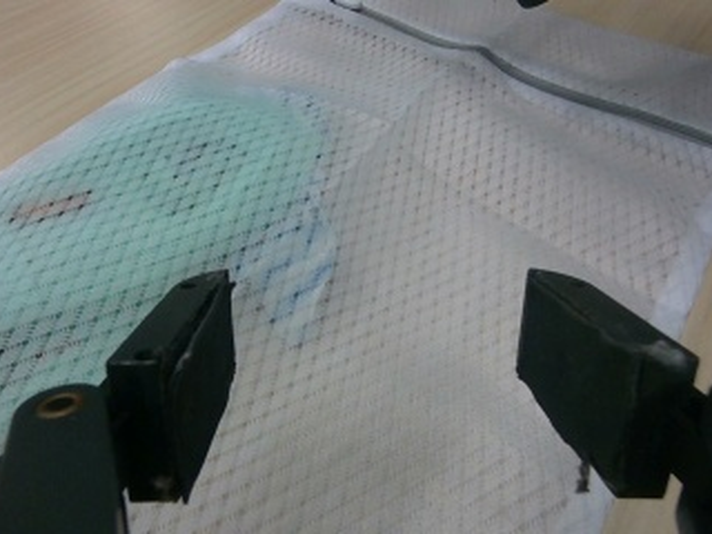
camera-nearest of the spot at (664, 250) and the spot at (619, 332) - the spot at (619, 332)
camera range to the spot at (690, 123) - 0.261 m
the spot at (248, 85) range from camera - 0.265 m
measured depth of the spot at (506, 74) - 0.287 m
